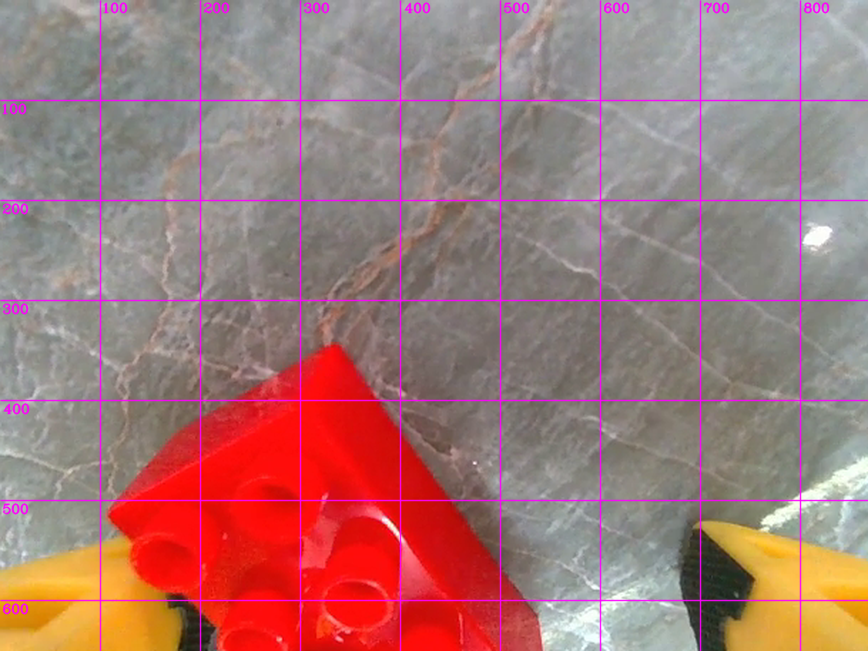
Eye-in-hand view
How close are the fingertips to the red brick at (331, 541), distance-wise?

Close to 3.1 centimetres.

